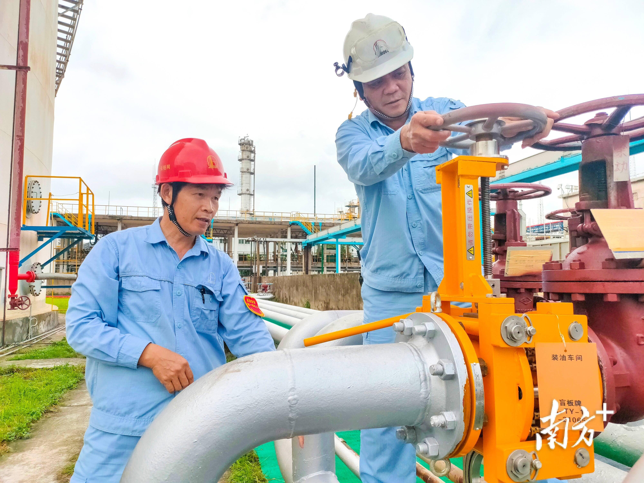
The distance between the lens and the valve nameplate at [469, 222] is 1.24 meters.
In terms of distance to the camera, between point [529, 401] and the white hard hat at [374, 48] the larger belongs to the white hard hat at [374, 48].
The camera is separated from the blue work shirt at [155, 314] by 1.84 meters.
The distance between the lens and the red hard hat at [191, 163] is 1.98 meters.
Of the pipe flange at [440, 383] and point [397, 214], the more remote from the camera is point [397, 214].
The depth of the valve handwheel at [491, 124] is 1.26 meters.
A straight line from the valve handwheel at [491, 124] to the red hard hat at [191, 163] would be 1.09 meters long.
The distance between the lens and point [427, 342] is 1.21 meters.
